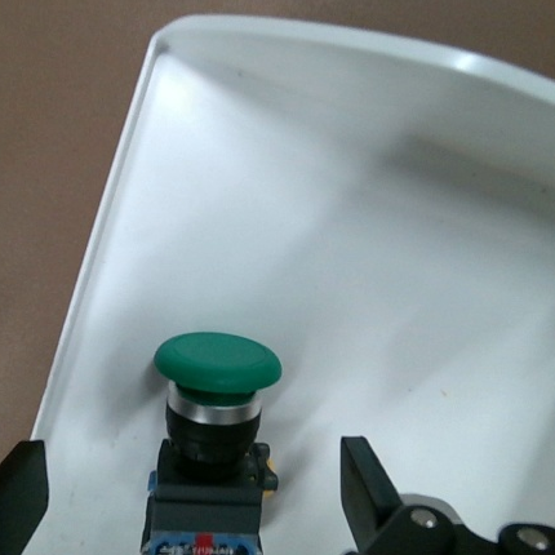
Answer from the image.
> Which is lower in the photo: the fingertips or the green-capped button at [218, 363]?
the fingertips
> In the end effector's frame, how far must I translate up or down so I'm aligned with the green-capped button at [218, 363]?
up by 2.0 cm
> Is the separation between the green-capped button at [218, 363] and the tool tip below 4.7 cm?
yep
